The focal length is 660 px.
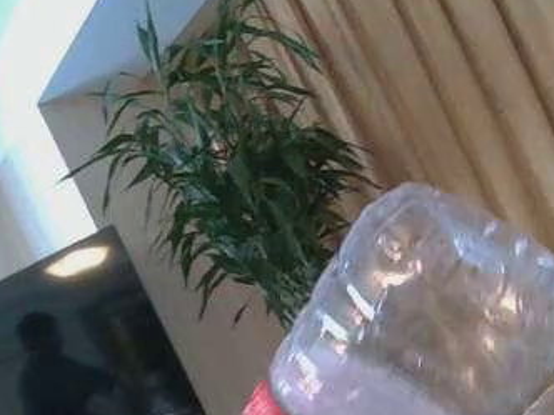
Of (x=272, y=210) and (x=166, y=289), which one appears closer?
(x=272, y=210)

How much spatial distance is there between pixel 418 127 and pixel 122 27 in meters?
1.161

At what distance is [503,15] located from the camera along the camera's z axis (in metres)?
2.098

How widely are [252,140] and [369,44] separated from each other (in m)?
0.708

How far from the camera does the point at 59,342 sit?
7.783 ft

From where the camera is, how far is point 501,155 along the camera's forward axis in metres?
2.203

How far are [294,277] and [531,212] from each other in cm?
83.1

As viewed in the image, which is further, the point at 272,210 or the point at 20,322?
the point at 20,322

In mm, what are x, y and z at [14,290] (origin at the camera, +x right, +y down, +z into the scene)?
(-962, 309, 2404)

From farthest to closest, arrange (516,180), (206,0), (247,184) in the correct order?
(206,0) → (516,180) → (247,184)

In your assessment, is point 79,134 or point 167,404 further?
point 79,134

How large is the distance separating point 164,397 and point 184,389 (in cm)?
7.8

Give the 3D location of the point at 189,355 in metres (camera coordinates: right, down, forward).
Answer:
(-0.367, 0.627, 2.715)

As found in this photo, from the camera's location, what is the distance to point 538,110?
6.838 ft

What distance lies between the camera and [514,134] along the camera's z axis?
2.154 metres

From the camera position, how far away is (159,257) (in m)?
2.815

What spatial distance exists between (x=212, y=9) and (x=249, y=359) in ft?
4.908

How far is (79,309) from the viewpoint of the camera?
239.0 centimetres

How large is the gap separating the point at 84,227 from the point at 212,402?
3.002ft

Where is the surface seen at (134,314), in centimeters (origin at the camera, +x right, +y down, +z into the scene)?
(-51.9, 39.3, 237.7)

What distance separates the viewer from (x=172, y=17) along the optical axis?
8.809 feet

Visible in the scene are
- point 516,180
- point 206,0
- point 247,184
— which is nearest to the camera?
point 247,184

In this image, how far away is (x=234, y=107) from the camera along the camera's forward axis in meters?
2.137
